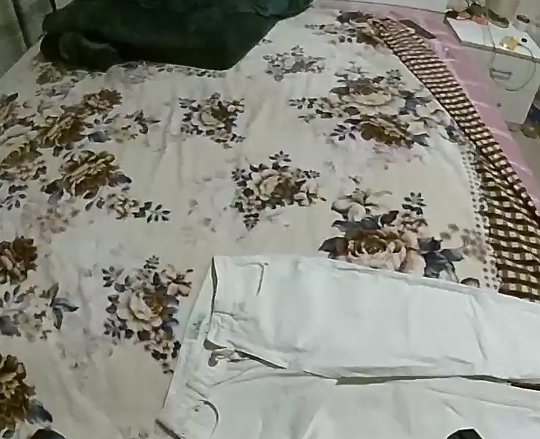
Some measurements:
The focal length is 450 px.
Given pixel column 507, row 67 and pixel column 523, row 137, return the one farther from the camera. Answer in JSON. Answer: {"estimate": "pixel column 523, row 137"}
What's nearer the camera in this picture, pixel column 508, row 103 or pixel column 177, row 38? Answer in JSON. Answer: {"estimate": "pixel column 177, row 38"}
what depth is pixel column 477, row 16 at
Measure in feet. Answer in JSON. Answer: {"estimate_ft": 5.5}
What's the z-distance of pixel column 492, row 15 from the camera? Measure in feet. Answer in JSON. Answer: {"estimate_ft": 5.5}
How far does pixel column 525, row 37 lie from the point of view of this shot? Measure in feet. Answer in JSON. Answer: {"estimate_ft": 5.4}
